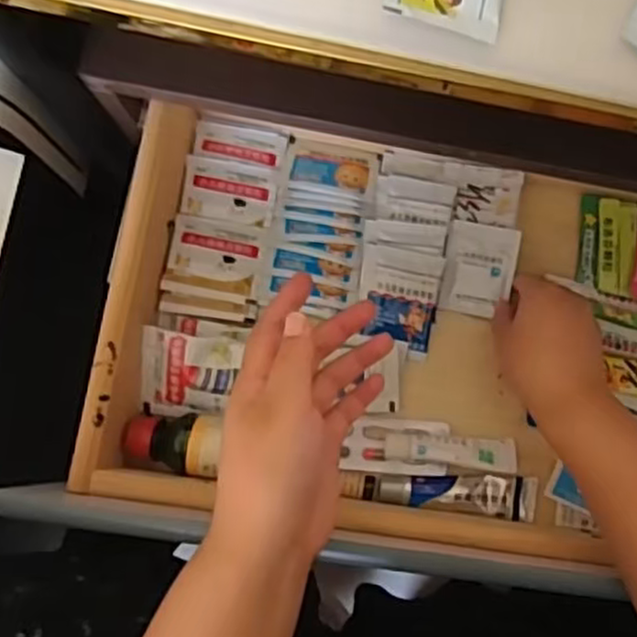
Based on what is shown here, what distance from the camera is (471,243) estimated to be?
0.527 m

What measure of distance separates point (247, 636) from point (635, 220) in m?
0.403

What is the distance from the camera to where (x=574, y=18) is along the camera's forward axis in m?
0.309

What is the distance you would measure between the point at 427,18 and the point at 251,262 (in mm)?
264

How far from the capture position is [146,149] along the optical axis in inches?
20.12

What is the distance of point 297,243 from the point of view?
1.786ft

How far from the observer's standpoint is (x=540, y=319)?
432 mm

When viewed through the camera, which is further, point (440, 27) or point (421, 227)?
point (421, 227)

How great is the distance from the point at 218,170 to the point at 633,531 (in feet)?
1.237

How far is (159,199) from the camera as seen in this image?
0.521 m

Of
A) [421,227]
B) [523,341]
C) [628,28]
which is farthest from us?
[421,227]

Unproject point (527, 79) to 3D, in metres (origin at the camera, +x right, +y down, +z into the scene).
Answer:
(0.093, -0.105, 0.309)

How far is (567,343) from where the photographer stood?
1.367 ft

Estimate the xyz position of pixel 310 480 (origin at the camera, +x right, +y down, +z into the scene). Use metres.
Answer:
(-0.001, 0.076, 0.337)

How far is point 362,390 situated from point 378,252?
15.1 cm

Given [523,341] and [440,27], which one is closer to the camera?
[440,27]

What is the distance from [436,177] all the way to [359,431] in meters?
0.199

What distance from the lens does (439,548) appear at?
0.436 meters

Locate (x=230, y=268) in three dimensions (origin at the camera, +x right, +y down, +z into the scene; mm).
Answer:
(-57, -34, 543)

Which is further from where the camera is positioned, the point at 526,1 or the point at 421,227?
the point at 421,227

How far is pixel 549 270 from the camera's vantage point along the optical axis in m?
0.536

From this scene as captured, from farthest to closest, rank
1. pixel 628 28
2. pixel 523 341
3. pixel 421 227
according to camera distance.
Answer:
pixel 421 227 > pixel 523 341 > pixel 628 28

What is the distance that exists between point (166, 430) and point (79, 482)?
0.063 m
